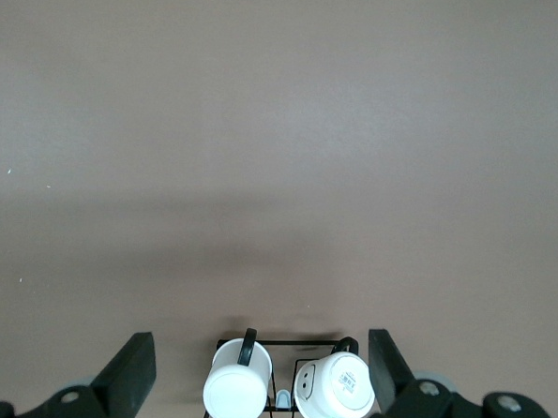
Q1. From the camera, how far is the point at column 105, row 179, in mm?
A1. ~601 millimetres.

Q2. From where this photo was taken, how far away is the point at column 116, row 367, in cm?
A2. ~12.2 centimetres.

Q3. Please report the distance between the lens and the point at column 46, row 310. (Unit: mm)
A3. ~637 millimetres.

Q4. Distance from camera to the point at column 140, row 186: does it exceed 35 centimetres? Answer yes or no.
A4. Yes.

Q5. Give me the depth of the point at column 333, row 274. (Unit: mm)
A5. ~620 millimetres.

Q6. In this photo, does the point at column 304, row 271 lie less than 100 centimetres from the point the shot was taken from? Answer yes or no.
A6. Yes.

